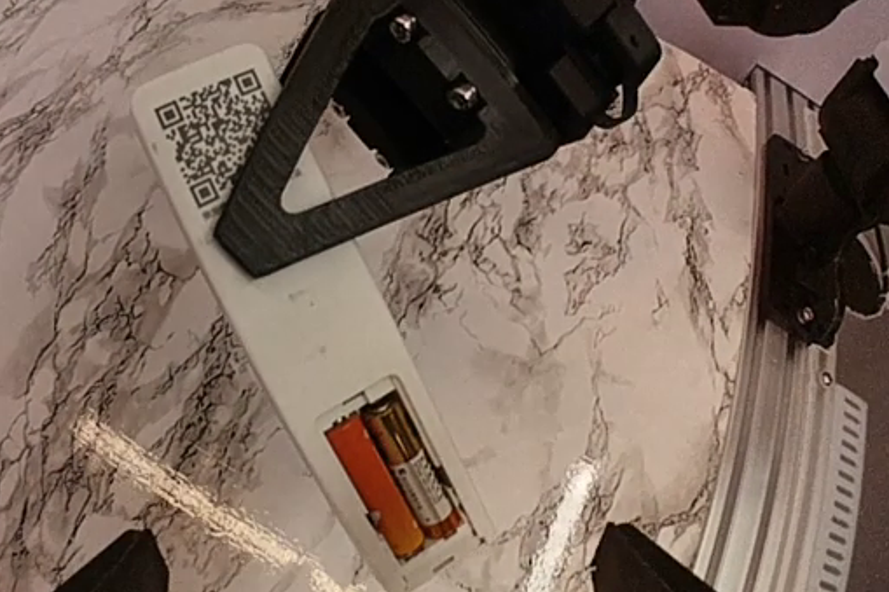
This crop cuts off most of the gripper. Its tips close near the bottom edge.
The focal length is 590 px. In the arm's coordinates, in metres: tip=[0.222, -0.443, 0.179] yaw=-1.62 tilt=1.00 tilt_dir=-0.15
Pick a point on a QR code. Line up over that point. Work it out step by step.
QR code: pixel (212, 124)
Spot straight below the gripper: (327, 586)
Gap right in the image ≈ -0.038 m
Gap up in the image ≈ 0.090 m
Image right, in the arm's axes = (cos(yaw), sin(yaw)) = (cos(-1.62), sin(-1.62)) = (-0.049, -0.999)
Image up, in the arm's axes = (-sin(yaw), cos(yaw)) = (0.999, -0.049)
Move = gap right × image right + gap up × image up = -0.038 × (-0.049, -0.999) + 0.090 × (0.999, -0.049) = (0.092, 0.034) m
New position = tip + move = (0.222, -0.443) + (0.092, 0.034) = (0.314, -0.409) m
Distance to move = √(0.092² + 0.034²) = 0.098 m
Already lined up (within 0.02 m)? 0.098 ≥ 0.02, so no
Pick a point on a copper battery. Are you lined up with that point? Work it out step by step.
Copper battery: pixel (390, 426)
Spot straight below the gripper: (327, 586)
Gap right in the image ≈ 0.008 m
Gap up in the image ≈ 0.037 m
Image right, in the arm's axes = (cos(yaw), sin(yaw)) = (cos(-1.62), sin(-1.62)) = (-0.049, -0.999)
Image up, in the arm's axes = (-sin(yaw), cos(yaw)) = (0.999, -0.049)
Move = gap right × image right + gap up × image up = 0.008 × (-0.049, -0.999) + 0.037 × (0.999, -0.049) = (0.037, -0.010) m
New position = tip + move = (0.222, -0.443) + (0.037, -0.010) = (0.259, -0.453) m
Distance to move = √(0.037² + (-0.010)²) = 0.038 m
Lined up (within 0.02 m)? 0.038 ≥ 0.02, so no
